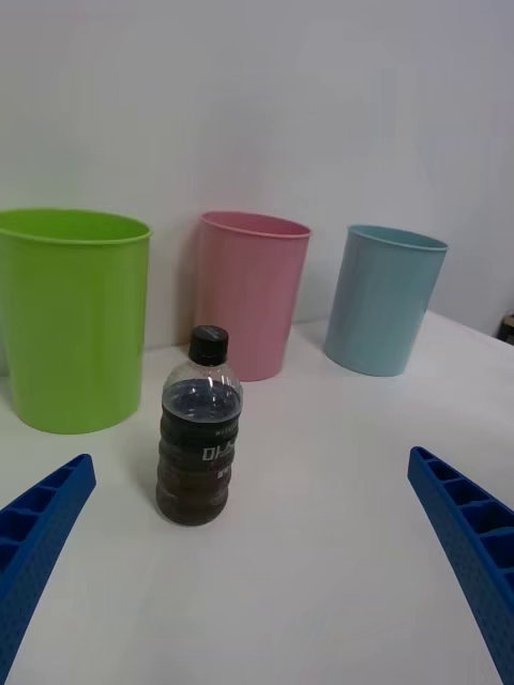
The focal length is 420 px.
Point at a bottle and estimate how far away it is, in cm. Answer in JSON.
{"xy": [200, 428], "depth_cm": 33.5}
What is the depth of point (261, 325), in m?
0.60
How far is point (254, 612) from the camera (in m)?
0.32
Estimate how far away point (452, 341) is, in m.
0.91
